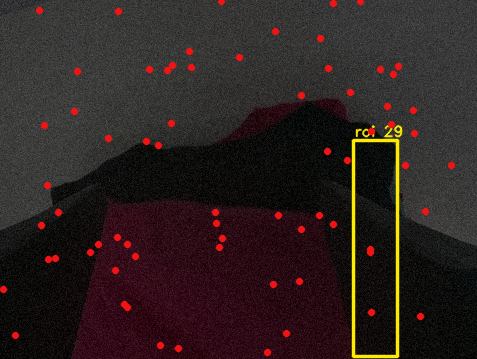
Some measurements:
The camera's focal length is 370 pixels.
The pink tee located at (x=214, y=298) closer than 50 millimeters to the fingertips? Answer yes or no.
No.
